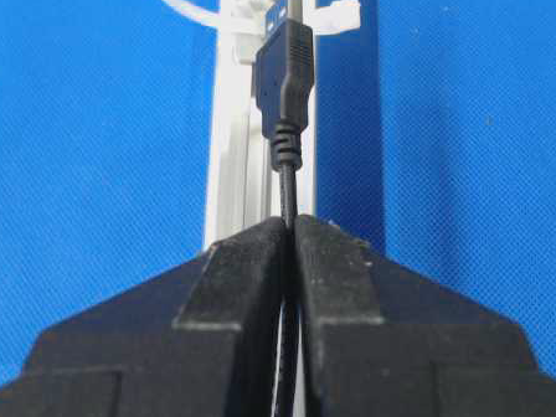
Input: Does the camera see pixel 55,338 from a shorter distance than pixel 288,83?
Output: yep
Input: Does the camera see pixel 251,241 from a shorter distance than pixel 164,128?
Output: yep
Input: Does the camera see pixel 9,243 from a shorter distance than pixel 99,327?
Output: nope
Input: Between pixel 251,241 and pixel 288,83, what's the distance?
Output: approx 3.8 centimeters
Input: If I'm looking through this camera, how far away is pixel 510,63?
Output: 25.5 centimeters or so.
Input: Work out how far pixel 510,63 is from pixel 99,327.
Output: They're about 19.9 centimeters apart.
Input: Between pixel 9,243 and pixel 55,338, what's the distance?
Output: That's roughly 15.2 centimeters.
